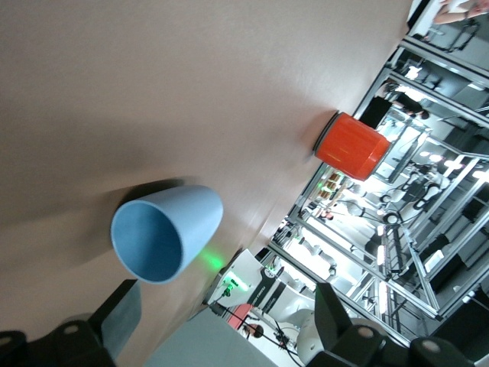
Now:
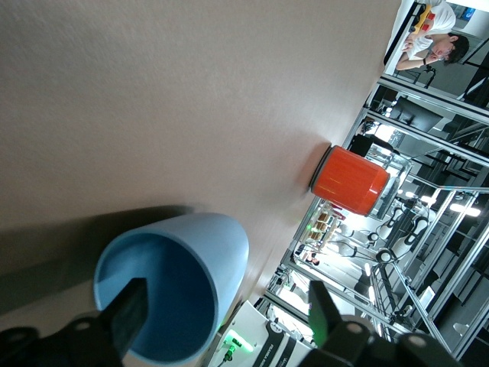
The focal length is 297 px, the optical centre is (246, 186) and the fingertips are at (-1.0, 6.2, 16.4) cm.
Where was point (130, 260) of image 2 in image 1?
[133, 222]
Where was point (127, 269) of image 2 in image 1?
[132, 228]
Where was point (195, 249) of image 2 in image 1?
[172, 218]
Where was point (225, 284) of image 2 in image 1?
[194, 244]
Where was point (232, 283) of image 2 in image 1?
[200, 243]
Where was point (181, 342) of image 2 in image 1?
[164, 271]
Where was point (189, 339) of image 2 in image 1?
[169, 270]
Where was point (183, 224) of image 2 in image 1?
[166, 198]
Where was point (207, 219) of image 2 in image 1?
[189, 192]
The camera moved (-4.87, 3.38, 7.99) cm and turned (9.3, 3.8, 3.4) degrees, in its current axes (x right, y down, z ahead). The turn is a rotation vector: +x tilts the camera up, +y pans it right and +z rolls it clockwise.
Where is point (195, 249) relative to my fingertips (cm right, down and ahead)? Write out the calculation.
In image 1: (172, 218)
Lens distortion: small
Corrected for the turn = (172, 218) rotated by (-9.3, -3.8, -3.4) degrees = (151, 274)
Shift in x = 151 - 195 = -44 px
Pixels from centre = 151 - 246 = -95 px
Depth = (focal length · move right - pixels from centre · move ahead) / shift = (297 · (-4.87) - (-95) · 7.99) / (-44) = (-1446.39 - (-759.05)) / (-44) = -687.34 / (-44) = 15.6 cm
Right of the camera = (x - centre x) · depth / focal length = (195 - 246) · 15.6 / 297 = -2.7 cm
Down from the camera = (y - centre y) · depth / focal length = (249 - 186) · 15.6 / 297 = 3.3 cm
From the fingertips = (right, down, depth) - fingertips = (-2.7, 3.3, 15.6) - (-1.0, 6.2, 16.4) = (-1.7, -2.9, -0.8) cm
Between the fingers? no
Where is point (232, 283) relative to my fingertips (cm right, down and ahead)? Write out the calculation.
In image 1: (200, 243)
Lens distortion: small
Corrected for the turn = (200, 243) rotated by (-9.3, -3.8, -3.4) degrees = (182, 300)
Shift in x = 182 - 232 = -50 px
Pixels from centre = 182 - 246 = -64 px
Depth = (focal length · move right - pixels from centre · move ahead) / shift = (297 · (-4.87) - (-64) · 7.99) / (-50) = (-1446.39 - (-511.36)) / (-50) = -935.03 / (-50) = 18.7 cm
Right of the camera = (x - centre x) · depth / focal length = (232 - 246) · 18.7 / 297 = -0.9 cm
Down from the camera = (y - centre y) · depth / focal length = (283 - 186) · 18.7 / 297 = 6.1 cm
From the fingertips = (right, down, depth) - fingertips = (-0.9, 6.1, 18.7) - (-1.0, 6.2, 16.4) = (0.1, -0.1, 2.3) cm
Between the fingers? no
